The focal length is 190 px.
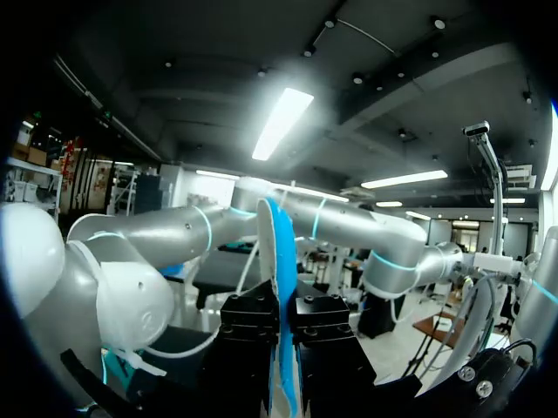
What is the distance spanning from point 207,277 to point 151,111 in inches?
143.87

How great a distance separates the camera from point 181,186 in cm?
478.4

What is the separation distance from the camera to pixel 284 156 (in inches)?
170.80

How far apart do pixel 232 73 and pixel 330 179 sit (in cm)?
397.0

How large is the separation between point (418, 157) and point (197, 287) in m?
4.194

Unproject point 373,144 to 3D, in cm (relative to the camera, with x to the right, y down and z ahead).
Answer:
(152.3, -119.6, 272.6)

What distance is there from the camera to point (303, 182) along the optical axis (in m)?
5.056

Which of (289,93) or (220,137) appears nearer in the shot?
(289,93)

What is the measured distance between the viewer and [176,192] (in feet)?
15.417

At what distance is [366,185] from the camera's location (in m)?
4.039

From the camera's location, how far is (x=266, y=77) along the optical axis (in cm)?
192.5

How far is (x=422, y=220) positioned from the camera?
16.177 feet

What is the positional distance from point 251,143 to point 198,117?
4.479 ft

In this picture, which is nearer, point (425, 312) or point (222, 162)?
point (425, 312)

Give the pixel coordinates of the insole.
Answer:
(280, 261)

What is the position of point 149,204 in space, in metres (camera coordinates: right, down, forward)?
(-1.292, -0.096, 1.425)

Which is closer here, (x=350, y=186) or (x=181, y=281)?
(x=181, y=281)

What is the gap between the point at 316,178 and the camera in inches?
200.61
